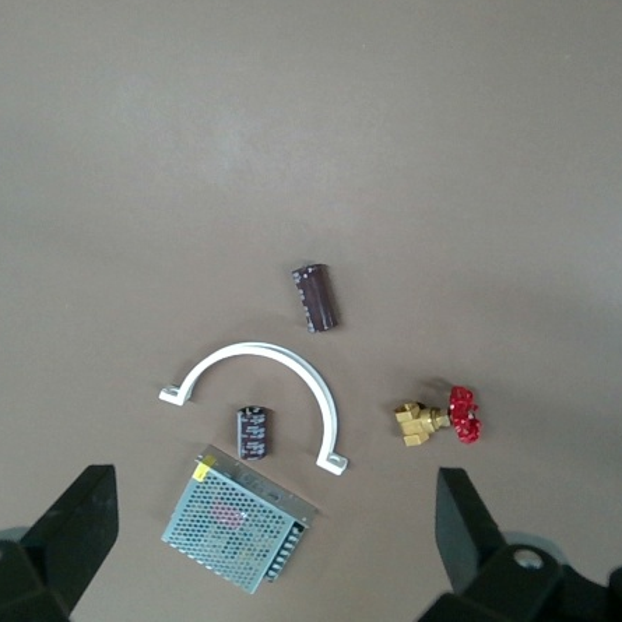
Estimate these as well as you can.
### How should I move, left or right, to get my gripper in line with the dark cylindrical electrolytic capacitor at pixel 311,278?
right

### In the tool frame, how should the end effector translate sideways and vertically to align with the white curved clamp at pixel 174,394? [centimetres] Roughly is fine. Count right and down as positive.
[-13, 7]

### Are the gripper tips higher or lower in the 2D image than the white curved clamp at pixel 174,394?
lower

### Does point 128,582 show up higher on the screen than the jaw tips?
no

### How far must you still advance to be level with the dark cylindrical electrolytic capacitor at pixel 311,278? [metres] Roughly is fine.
0.35

